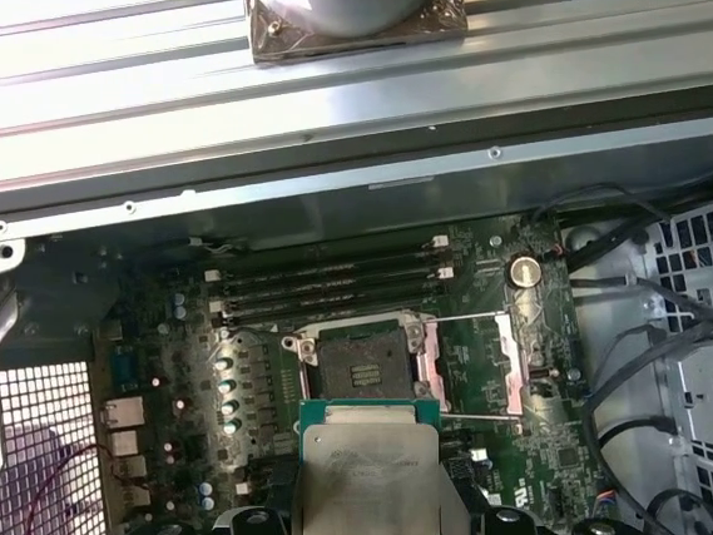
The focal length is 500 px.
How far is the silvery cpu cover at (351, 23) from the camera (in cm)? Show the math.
Actual size: about 15.7 cm
Edges: (249, 23), (466, 23)
Apparent size = 466 - 249 = 217 px
Distance from the camera = focal length * actual size / apparent size = 500 * 15.7 / 217 = 36.2 cm
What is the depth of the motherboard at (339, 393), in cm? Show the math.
Actual size: about 30.4 cm
Edges: (103, 417), (583, 369)
Apparent size = sqrt((583 - 103)^2 + (417 - 369)^2) = 482 px
Distance from the camera = focal length * actual size / apparent size = 500 * 30.4 / 482 = 31.5 cm
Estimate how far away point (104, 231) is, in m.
0.241
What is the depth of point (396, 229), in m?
0.329
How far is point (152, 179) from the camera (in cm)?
18.6
